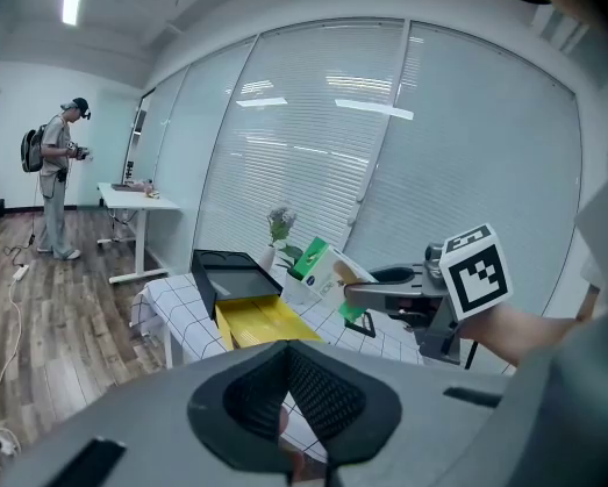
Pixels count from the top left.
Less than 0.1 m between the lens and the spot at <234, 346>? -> No.
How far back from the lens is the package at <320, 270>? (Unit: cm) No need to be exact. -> 25 cm from the camera.
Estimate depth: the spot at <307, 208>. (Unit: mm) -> About 875 mm from the camera.
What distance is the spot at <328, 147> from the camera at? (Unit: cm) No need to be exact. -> It's 81 cm away.
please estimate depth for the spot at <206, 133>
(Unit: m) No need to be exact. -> Depth: 1.16 m.
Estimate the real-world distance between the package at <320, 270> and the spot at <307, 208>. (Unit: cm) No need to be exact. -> I'd say 66 cm.
